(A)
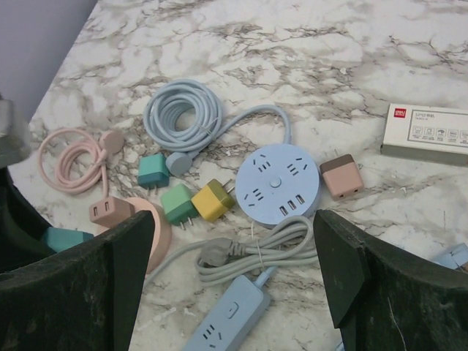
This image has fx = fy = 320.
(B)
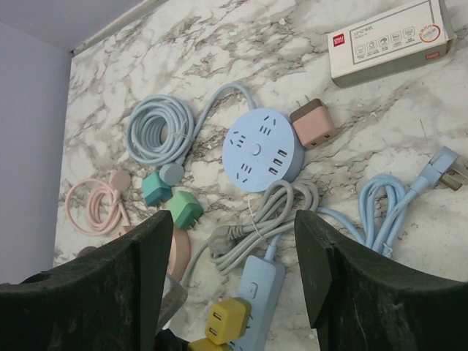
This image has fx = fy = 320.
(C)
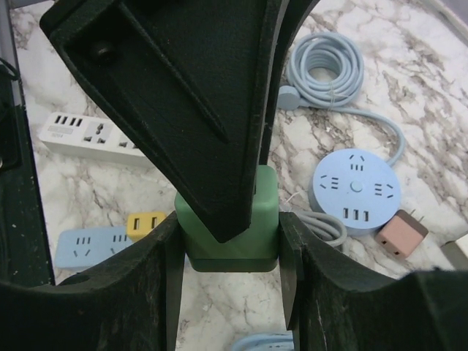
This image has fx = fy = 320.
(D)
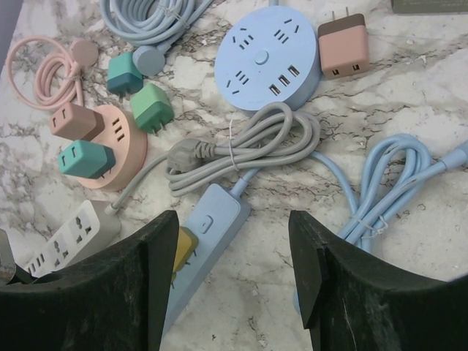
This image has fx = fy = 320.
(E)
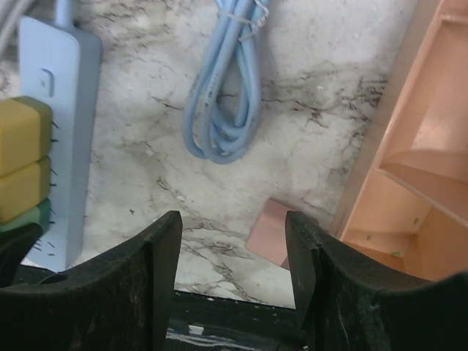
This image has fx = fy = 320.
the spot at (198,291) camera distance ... 319 millimeters
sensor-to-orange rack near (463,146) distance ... 172 millimeters
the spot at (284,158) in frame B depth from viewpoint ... 374 millimeters
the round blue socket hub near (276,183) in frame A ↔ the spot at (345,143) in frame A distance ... 109 millimeters
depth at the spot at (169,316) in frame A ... 413 millimeters
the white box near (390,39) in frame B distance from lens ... 312 millimeters
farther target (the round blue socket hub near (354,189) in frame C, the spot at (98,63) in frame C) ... the round blue socket hub near (354,189) in frame C
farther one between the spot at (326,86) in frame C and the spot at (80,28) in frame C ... the spot at (326,86) in frame C
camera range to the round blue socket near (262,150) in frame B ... 395 millimeters
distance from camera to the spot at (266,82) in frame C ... 94 millimeters
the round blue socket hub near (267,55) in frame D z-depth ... 304 millimeters
